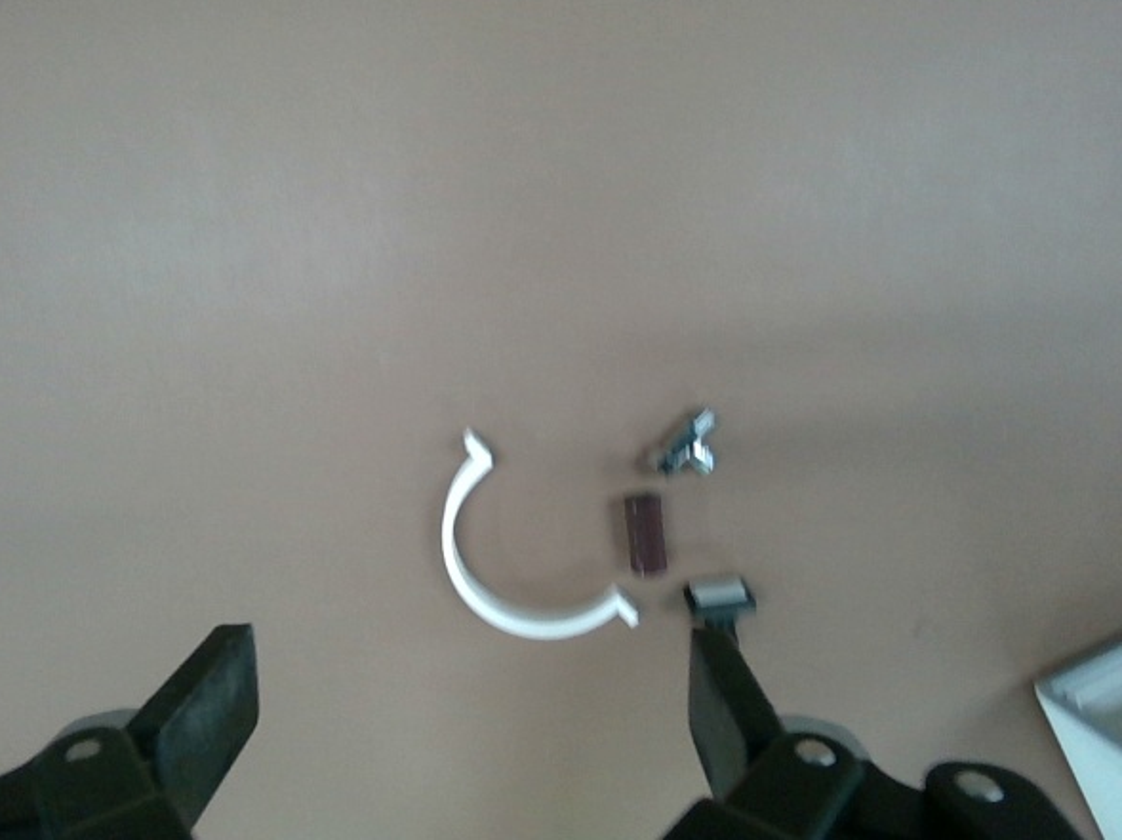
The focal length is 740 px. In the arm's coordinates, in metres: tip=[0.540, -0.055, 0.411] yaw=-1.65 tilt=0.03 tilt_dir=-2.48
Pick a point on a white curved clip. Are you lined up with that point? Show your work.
White curved clip: pixel (486, 604)
Spot straight below the gripper: (493, 410)
Offset right in the image: about -0.008 m
Offset up in the image: about -0.153 m
Image right, in the arm's axes = (cos(yaw), sin(yaw)) = (cos(-1.65), sin(-1.65)) = (-0.079, -0.997)
Image up, in the arm's axes = (-sin(yaw), cos(yaw)) = (0.997, -0.079)
Move = offset right * image right + offset up * image up = -0.008 * (-0.079, -0.997) + (-0.153) * (0.997, -0.079) = (-0.152, 0.020) m
Target = tip + move = (0.540, -0.055) + (-0.152, 0.020) = (0.388, -0.035) m
Length of the move = sqrt((-0.152)^2 + 0.020^2) = 0.153 m
Lined up (within 0.02 m)? 0.153 >= 0.02, so no
